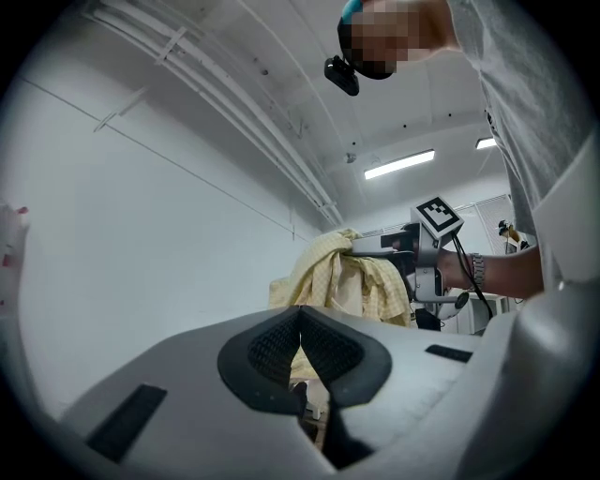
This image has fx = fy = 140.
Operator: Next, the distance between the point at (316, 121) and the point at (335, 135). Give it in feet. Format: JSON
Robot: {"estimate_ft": 1.5}
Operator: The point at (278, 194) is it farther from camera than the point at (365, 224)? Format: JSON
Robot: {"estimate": false}
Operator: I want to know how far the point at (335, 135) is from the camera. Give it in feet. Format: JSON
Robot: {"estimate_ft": 7.5}
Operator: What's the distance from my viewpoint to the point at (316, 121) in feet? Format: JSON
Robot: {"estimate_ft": 6.7}
